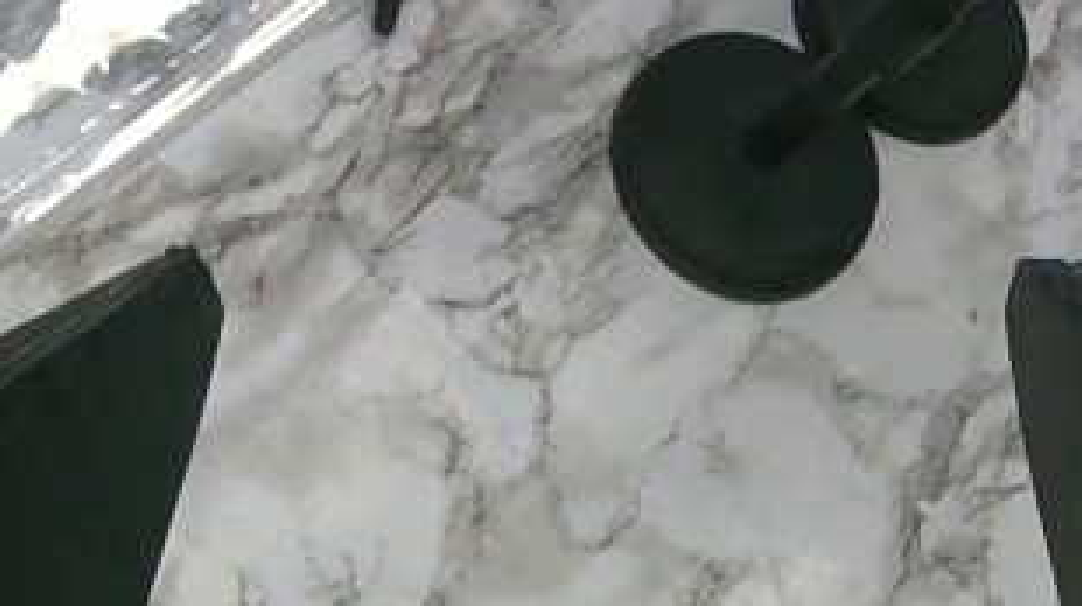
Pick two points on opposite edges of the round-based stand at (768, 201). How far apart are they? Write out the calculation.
Physical size ~ 10.8 cm
Opposite edges: (649, 61), (833, 277)
Size in pixels = sqrt((833 - 649)**2 + (277 - 61)**2) = 284 px
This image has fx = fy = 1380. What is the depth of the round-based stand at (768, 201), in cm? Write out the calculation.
Depth = focal length * physical size / size in pixels = 1380 * 10.8 / 284 = 52.5 cm
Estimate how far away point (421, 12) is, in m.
0.51
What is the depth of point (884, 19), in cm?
42.8
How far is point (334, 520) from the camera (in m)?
0.43
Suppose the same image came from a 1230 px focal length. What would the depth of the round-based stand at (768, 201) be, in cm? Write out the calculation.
Depth = focal length * physical size / size in pixels = 1230 * 10.8 / 284 = 46.8 cm
